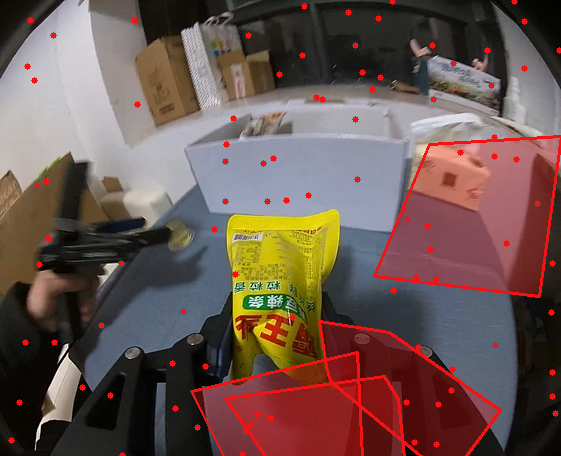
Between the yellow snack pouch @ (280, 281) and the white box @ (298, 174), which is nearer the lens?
the yellow snack pouch
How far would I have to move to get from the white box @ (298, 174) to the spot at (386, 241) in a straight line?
5.1 inches
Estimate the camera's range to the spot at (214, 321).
3.4 inches
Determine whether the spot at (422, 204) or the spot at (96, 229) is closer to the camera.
the spot at (96, 229)
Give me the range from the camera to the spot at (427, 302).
6.6 inches
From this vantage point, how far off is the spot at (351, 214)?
9.8 inches
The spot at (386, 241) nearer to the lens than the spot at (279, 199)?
yes
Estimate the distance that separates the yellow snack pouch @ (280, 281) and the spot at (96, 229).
10.1 inches
